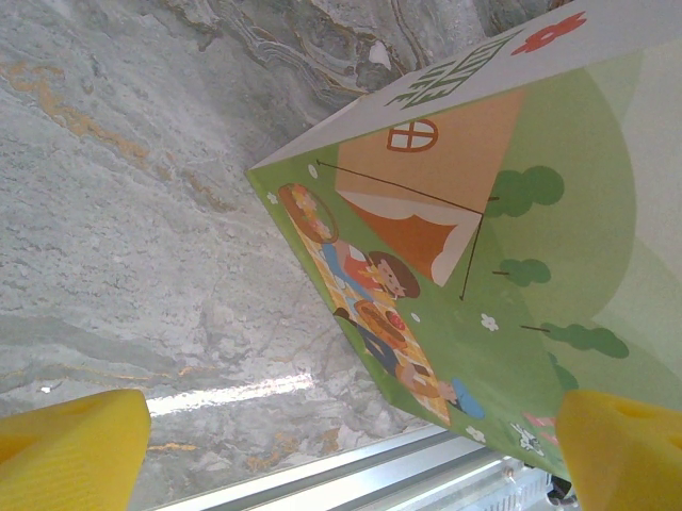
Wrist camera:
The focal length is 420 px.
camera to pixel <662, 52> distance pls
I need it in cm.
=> Close to 8.0 centimetres.
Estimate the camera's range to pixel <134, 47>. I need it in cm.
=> I'd estimate 20.9 centimetres.
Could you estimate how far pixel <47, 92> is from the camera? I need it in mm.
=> 189 millimetres from the camera.
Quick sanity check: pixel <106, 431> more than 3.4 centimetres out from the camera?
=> Yes
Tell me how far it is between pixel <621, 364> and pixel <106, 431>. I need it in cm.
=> Around 13.7 centimetres.
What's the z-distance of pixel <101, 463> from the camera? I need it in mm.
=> Approximately 78 millimetres.
